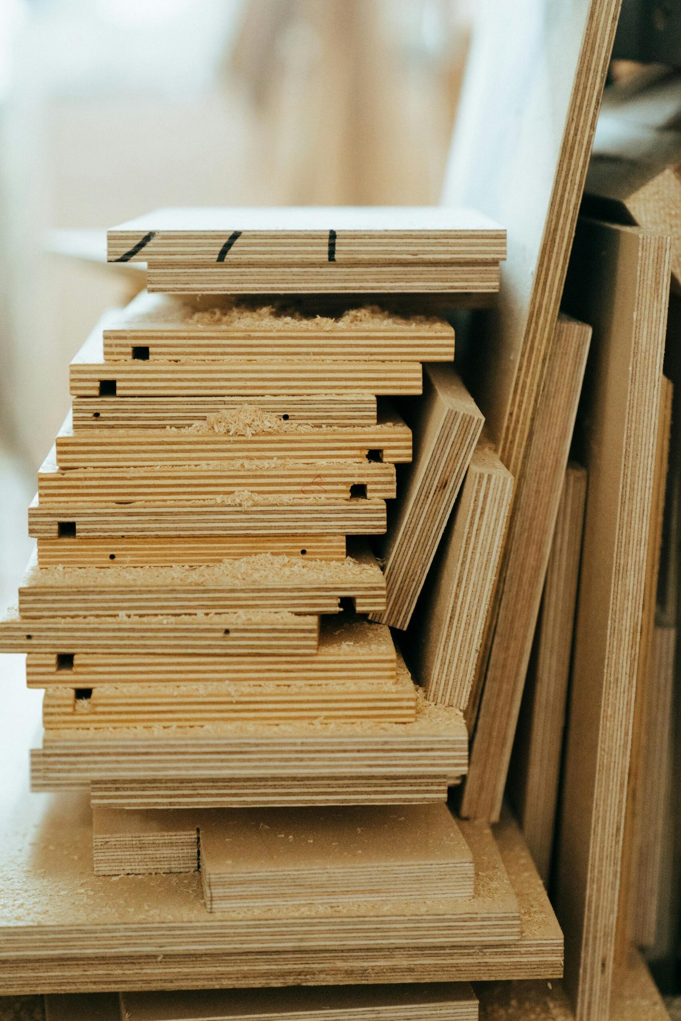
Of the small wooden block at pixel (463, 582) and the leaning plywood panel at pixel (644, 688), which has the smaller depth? the small wooden block
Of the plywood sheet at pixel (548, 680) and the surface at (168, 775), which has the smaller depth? the surface at (168, 775)
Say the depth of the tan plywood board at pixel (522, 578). around 27 inches
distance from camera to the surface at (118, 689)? around 25 inches
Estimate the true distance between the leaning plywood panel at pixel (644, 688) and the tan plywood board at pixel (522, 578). around 4 inches
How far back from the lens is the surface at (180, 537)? around 25 inches
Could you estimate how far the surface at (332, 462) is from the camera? around 25 inches
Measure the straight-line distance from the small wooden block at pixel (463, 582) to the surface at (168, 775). around 6 inches
